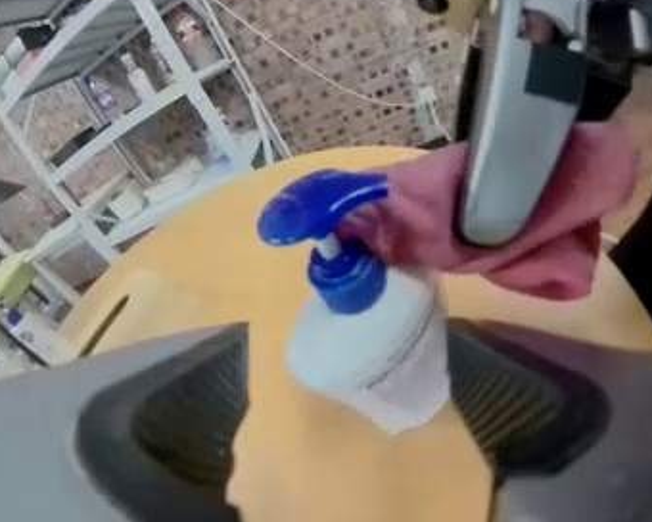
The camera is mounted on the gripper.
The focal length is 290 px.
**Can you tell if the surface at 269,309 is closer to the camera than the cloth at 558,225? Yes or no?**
no

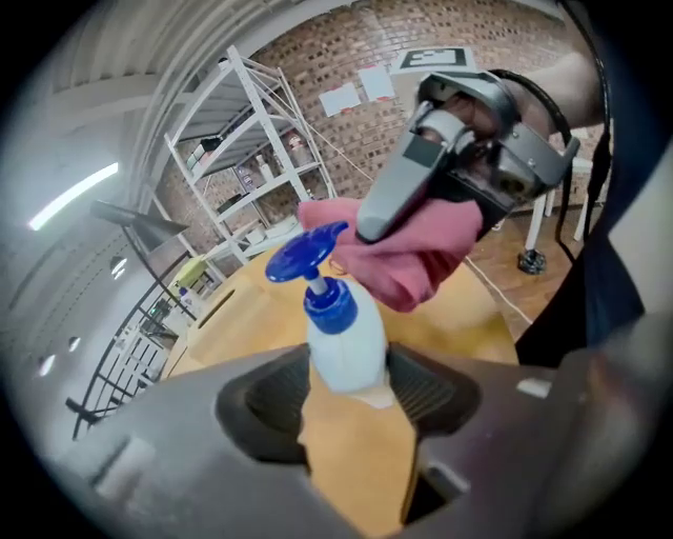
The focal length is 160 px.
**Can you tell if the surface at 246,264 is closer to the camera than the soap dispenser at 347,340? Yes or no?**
no

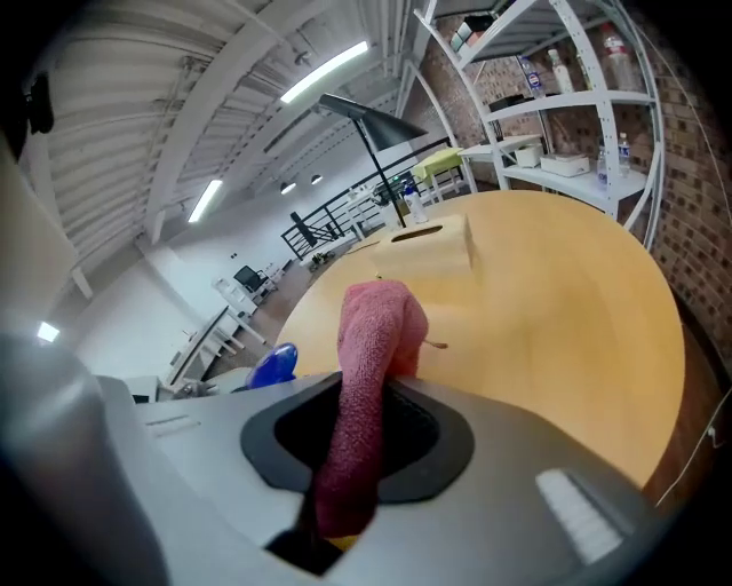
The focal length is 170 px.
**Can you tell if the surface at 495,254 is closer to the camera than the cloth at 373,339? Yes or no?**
no

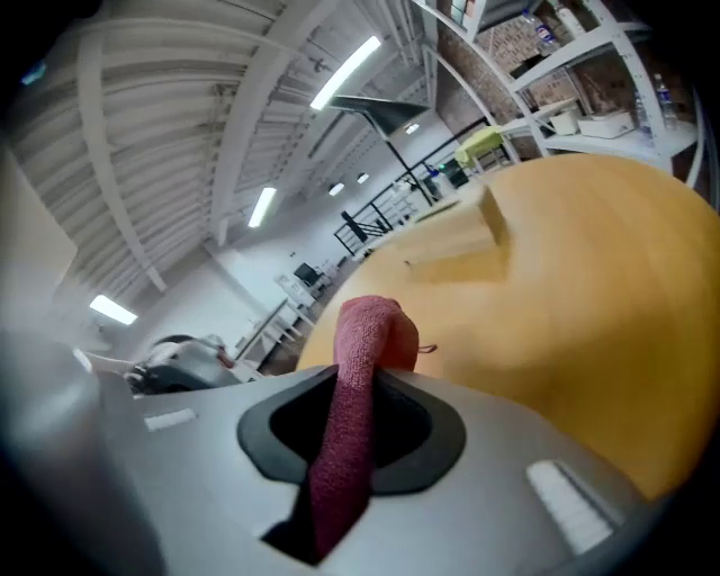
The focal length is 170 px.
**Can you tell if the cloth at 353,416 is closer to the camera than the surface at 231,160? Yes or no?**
yes

